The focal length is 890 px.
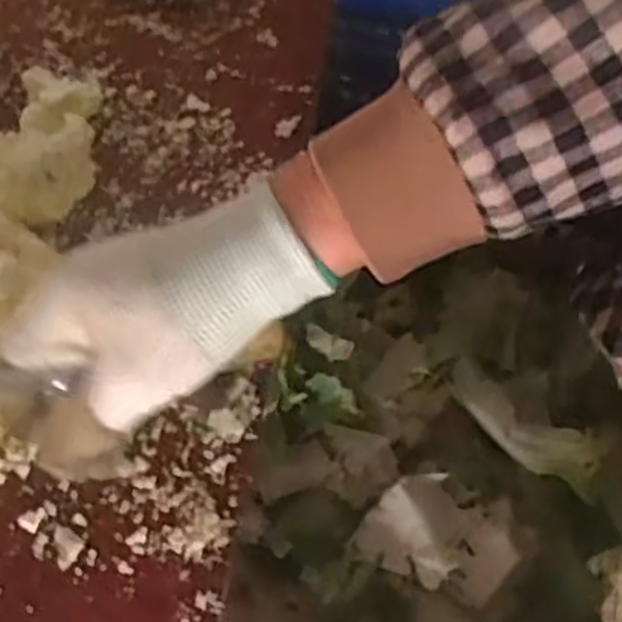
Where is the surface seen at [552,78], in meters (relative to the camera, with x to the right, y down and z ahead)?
(0.084, -0.081, 0.304)

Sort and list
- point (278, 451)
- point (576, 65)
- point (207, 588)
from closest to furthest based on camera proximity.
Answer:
1. point (576, 65)
2. point (207, 588)
3. point (278, 451)

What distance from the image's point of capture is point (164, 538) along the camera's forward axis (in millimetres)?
434

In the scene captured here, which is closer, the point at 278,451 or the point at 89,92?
the point at 89,92

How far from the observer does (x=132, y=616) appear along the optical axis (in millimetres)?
426

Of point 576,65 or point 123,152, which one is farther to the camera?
point 123,152

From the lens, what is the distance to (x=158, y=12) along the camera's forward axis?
0.516 m

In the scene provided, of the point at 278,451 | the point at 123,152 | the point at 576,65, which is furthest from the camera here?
the point at 278,451

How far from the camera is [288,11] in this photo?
0.517 m

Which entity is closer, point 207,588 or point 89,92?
point 207,588

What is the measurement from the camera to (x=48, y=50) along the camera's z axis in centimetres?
51.6

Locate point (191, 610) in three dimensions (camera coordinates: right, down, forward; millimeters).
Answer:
(-56, 141, 425)

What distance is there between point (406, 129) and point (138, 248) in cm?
10.8

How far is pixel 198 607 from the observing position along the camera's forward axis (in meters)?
0.424

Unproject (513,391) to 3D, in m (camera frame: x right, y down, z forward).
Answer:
(0.126, 0.050, 0.547)

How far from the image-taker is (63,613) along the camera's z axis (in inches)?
16.86

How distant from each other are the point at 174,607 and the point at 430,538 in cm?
15.6

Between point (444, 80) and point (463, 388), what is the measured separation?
0.287m

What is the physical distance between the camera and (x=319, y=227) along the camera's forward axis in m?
0.325

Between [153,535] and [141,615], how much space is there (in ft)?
0.118

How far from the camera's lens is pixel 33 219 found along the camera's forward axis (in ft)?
1.515

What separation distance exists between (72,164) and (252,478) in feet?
0.744

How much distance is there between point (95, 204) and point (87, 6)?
5.00 inches
